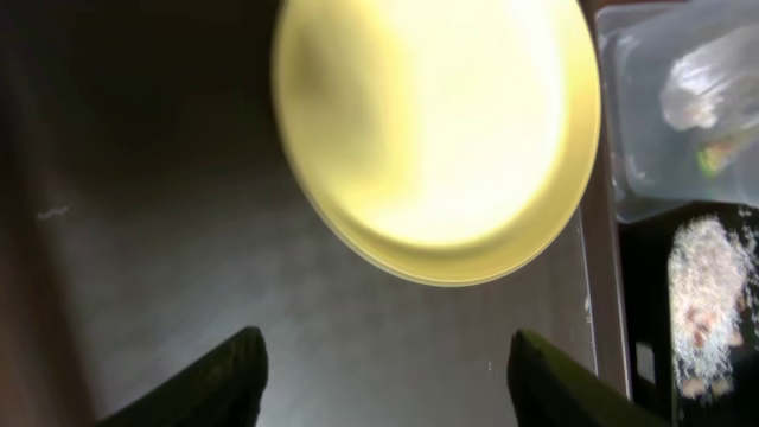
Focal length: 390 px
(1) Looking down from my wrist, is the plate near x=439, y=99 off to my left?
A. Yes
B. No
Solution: B
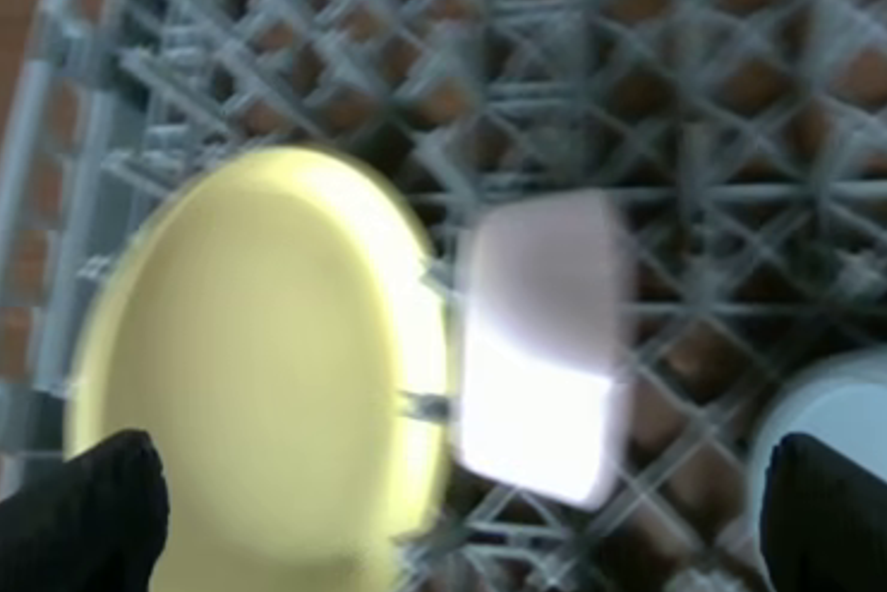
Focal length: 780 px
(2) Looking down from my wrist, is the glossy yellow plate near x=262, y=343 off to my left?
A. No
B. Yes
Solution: B
